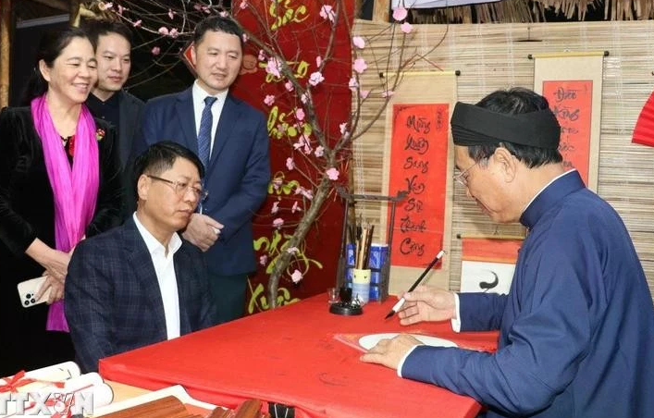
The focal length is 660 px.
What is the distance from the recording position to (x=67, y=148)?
2751 mm

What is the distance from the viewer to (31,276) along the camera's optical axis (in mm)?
2707

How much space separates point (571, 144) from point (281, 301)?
183cm

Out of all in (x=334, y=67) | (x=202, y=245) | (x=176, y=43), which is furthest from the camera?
(x=176, y=43)

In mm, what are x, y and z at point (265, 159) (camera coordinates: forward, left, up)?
(3090, 290, 232)

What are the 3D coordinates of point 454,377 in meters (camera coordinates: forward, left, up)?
(1.35, -0.26, -0.34)

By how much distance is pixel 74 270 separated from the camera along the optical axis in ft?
6.63

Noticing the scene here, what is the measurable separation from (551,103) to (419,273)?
936mm

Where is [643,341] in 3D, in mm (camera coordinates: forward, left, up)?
(1427, -674, -283)

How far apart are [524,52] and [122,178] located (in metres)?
1.87

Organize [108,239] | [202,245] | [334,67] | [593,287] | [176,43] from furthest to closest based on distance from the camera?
[176,43] > [334,67] > [202,245] > [108,239] > [593,287]

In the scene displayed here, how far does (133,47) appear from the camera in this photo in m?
4.67

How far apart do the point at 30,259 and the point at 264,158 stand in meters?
1.10

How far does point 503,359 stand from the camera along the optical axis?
1.28 meters

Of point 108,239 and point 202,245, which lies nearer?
point 108,239

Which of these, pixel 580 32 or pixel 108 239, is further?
pixel 580 32

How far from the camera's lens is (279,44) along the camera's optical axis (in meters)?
3.81

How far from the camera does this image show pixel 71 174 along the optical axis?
2.73 metres

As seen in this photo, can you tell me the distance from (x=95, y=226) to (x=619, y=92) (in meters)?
2.24

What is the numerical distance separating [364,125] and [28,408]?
2379 mm

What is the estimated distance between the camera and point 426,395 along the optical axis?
1330 mm

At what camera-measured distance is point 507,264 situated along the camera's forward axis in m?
2.84

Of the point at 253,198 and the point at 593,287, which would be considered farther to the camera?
the point at 253,198
